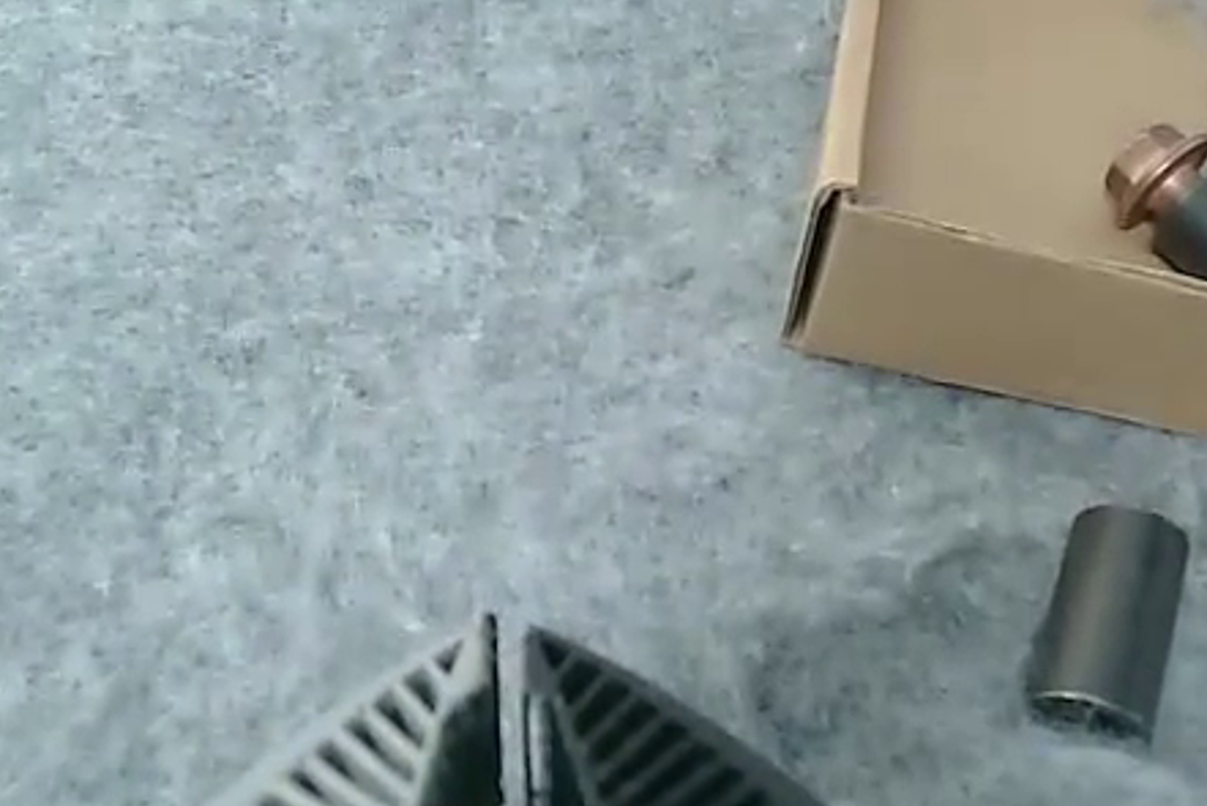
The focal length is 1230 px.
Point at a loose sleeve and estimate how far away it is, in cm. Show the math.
Pixel: (1104, 624)
Endpoints: (1083, 732), (1128, 510)
Span in the image = sqrt((1128 - 1083)^2 + (732 - 510)^2) = 227 px
Real span: about 3.3 cm
Distance from the camera = focal length * real span / span in the image = 1230 * 3.3 / 227 = 17.9 cm
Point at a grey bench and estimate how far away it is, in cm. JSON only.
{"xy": [178, 206], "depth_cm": 22.5}
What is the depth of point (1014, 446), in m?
0.199
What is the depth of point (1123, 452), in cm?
19.9
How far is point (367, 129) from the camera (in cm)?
24.0
